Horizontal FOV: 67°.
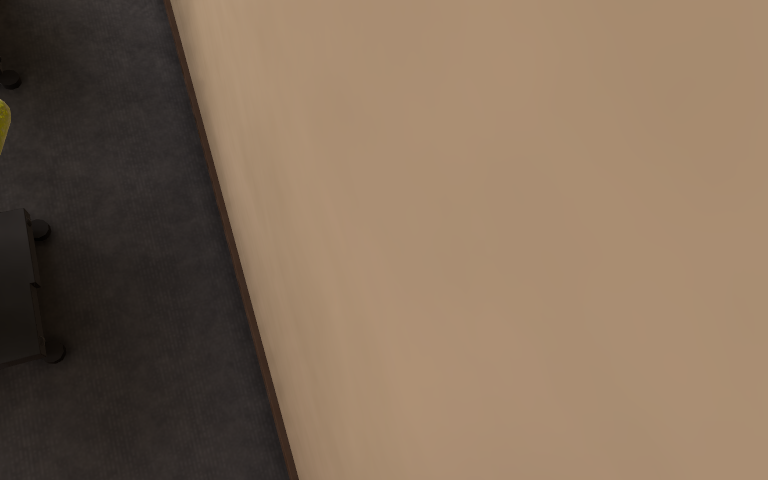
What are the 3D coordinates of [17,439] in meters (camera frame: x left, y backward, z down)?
(0.787, -1.236, 0.428)

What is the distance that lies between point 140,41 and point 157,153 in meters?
0.37

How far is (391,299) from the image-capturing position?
0.27 metres

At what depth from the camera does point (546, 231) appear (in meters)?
0.14

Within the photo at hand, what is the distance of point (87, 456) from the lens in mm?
1251

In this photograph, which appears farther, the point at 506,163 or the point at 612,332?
the point at 506,163

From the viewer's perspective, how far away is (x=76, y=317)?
1349mm

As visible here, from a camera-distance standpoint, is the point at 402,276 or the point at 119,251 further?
the point at 119,251

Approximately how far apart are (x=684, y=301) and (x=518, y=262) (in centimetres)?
5.4

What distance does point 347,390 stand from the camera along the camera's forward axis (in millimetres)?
434

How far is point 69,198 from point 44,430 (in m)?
0.56

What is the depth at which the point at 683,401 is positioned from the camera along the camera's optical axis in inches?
4.21

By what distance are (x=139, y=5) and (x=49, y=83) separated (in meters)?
0.35

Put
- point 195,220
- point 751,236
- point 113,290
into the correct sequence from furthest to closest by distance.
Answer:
point 195,220
point 113,290
point 751,236

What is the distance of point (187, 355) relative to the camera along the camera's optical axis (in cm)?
136.8

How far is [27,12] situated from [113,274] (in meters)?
0.82

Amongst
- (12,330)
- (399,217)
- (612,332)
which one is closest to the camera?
(612,332)

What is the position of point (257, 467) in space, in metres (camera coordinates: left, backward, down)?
(0.288, -1.310, 0.518)

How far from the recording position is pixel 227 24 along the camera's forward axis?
58.7 cm

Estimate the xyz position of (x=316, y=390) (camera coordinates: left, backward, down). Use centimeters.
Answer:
(7.1, -60.6, 15.9)

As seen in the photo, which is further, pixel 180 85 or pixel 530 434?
pixel 180 85

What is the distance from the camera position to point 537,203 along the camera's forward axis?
0.14m

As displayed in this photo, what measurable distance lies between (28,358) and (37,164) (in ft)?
1.71
